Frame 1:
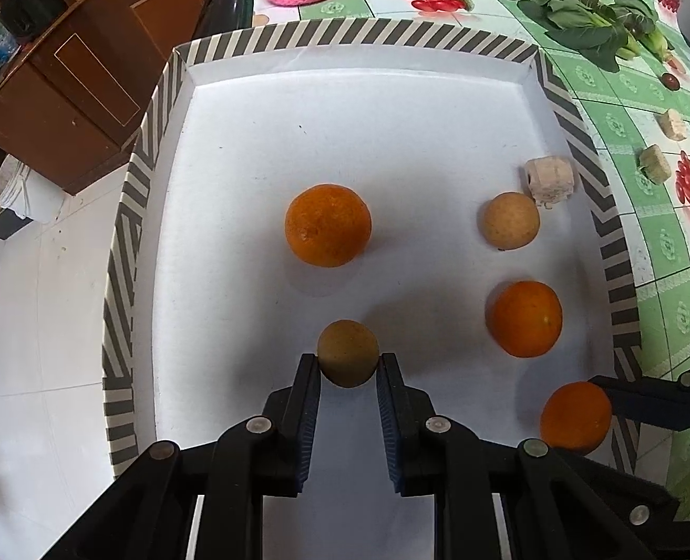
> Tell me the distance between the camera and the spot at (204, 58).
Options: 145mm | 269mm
145mm
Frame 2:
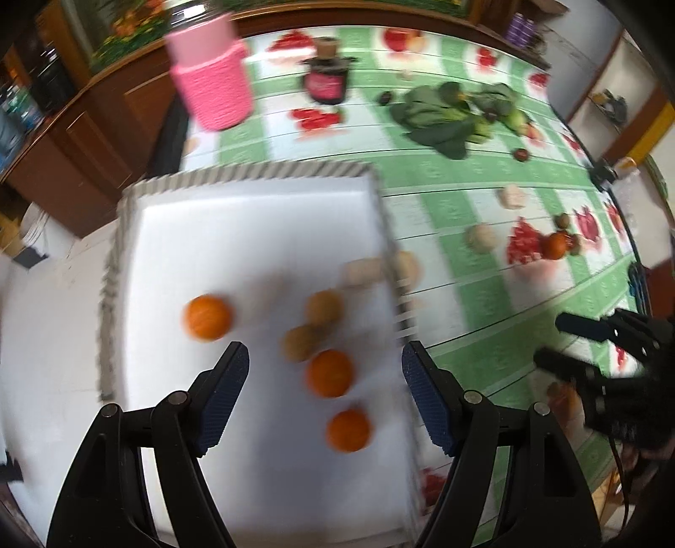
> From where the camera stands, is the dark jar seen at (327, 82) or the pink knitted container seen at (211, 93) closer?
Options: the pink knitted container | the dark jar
the pink knitted container
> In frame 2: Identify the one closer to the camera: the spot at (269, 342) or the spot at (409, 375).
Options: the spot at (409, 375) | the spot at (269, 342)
the spot at (409, 375)
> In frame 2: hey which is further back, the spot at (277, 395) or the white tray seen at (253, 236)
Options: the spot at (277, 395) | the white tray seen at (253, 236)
the white tray seen at (253, 236)
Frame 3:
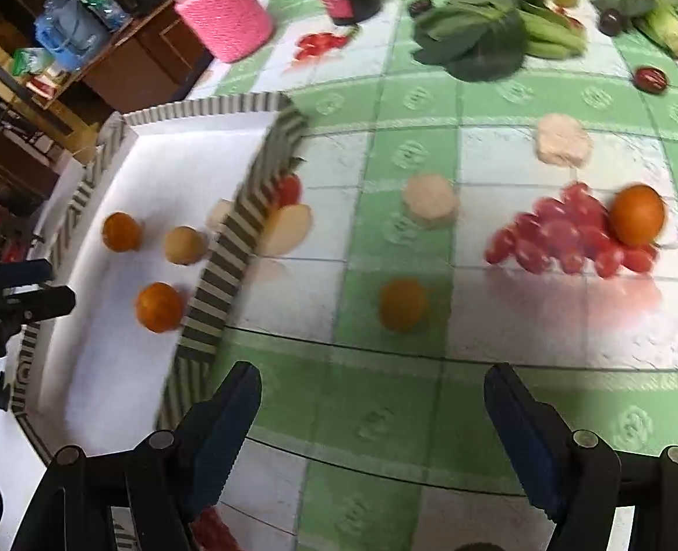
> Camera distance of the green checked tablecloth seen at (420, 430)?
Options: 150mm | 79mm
150mm
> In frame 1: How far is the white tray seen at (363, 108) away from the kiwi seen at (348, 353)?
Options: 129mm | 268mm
129mm
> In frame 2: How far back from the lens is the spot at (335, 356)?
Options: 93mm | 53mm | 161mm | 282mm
161mm
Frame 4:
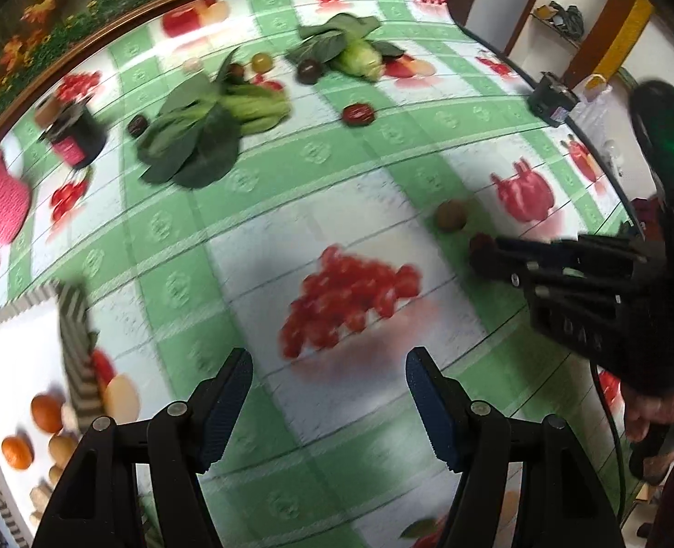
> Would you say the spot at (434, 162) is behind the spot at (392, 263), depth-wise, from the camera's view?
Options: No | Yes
Yes
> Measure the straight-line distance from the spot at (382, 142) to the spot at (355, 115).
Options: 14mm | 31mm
31mm
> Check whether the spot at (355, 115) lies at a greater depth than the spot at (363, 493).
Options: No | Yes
Yes
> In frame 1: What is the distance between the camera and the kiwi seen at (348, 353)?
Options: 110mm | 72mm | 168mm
110mm
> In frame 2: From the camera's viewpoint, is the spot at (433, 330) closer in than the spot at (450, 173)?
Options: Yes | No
Yes
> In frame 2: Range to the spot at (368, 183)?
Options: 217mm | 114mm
217mm
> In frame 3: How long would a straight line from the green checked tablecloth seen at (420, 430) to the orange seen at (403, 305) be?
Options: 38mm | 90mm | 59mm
59mm
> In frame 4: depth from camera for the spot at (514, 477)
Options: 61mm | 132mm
132mm
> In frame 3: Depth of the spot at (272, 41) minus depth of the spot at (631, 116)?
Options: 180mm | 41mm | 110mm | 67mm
180mm
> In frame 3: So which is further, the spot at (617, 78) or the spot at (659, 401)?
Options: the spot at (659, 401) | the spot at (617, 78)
the spot at (617, 78)
